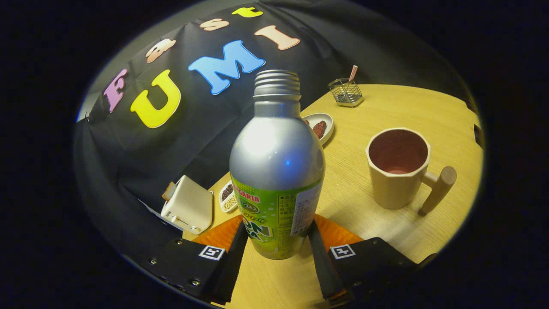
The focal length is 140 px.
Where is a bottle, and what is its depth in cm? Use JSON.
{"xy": [276, 172], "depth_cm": 7.0}
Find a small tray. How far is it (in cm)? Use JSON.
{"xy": [228, 198], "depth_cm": 40.2}
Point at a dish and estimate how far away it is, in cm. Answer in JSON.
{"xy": [329, 127], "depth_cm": 37.7}
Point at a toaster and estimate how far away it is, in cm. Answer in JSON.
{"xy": [188, 206], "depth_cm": 31.9}
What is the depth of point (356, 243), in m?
0.065
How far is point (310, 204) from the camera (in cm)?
8.7
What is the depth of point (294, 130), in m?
0.076
